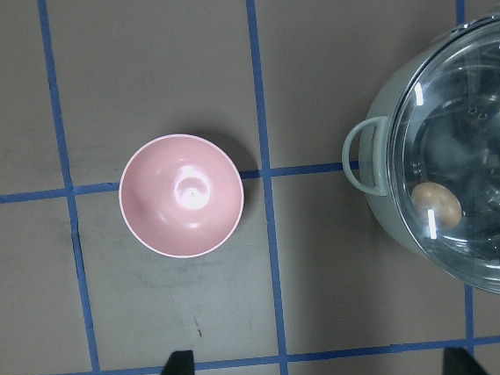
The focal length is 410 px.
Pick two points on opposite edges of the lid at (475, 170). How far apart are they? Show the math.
Physical span ≈ 23.1 cm
Opposite edges: (475, 25), (475, 285)
Span in the image = 285 − 25 = 260 px
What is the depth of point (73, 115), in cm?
48.4
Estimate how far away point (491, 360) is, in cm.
52.2
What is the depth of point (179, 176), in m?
0.487
